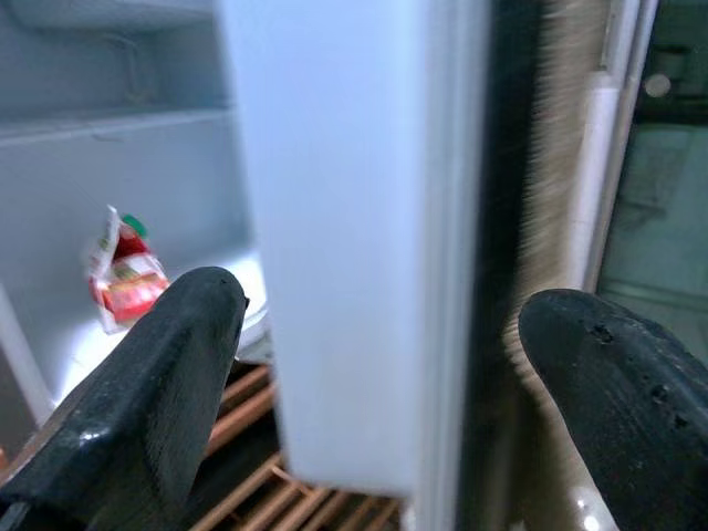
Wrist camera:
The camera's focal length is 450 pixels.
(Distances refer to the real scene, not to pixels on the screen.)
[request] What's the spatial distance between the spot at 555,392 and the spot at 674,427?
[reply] Best guess: 0.031 metres.
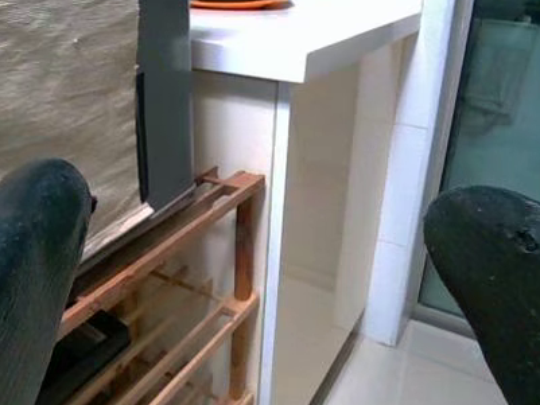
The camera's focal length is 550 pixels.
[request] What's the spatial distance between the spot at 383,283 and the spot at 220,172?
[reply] Best guess: 0.614 metres.
